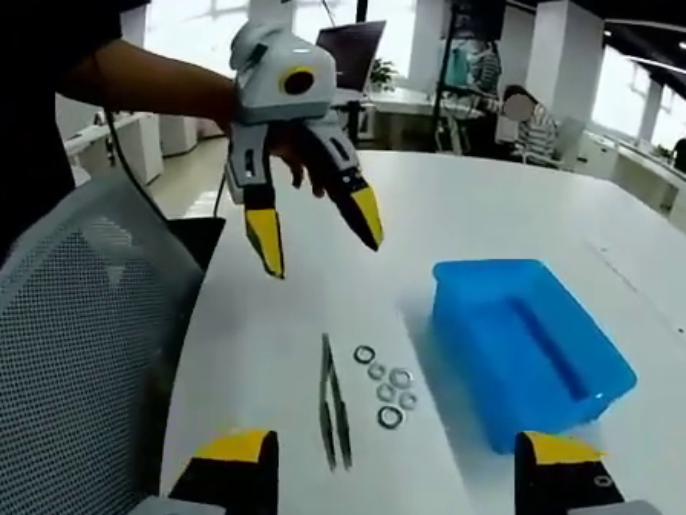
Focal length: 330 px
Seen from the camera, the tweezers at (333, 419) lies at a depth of 0.21 meters.
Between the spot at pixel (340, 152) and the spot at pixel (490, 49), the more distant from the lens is the spot at pixel (490, 49).
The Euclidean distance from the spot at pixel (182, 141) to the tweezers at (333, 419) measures 4.18 meters.
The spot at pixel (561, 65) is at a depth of 2.86 meters.
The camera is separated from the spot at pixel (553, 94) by 3.00 meters.
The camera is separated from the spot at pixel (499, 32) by 1.34 meters.
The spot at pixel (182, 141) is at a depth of 3.51 meters.
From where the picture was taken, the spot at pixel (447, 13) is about 1.55 meters away.
